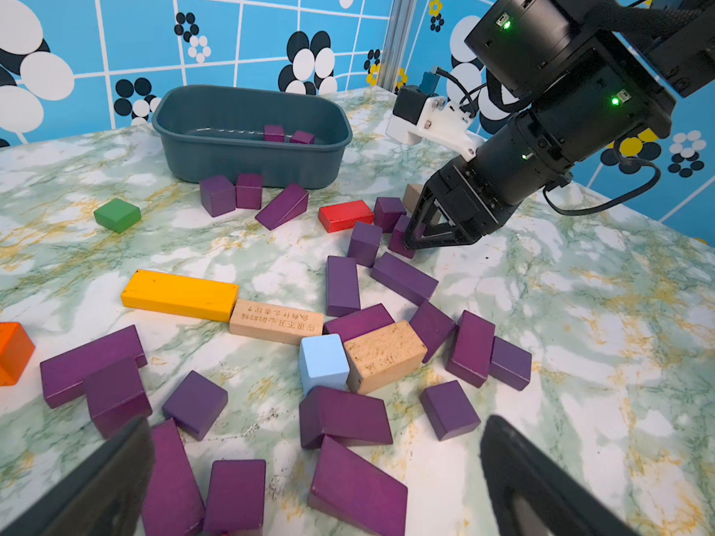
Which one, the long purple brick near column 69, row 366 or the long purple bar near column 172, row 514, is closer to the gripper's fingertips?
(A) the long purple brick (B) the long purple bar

(B)

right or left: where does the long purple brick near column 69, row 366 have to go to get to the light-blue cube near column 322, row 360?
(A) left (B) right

(B)

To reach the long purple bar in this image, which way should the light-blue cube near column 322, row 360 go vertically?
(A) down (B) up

(A)

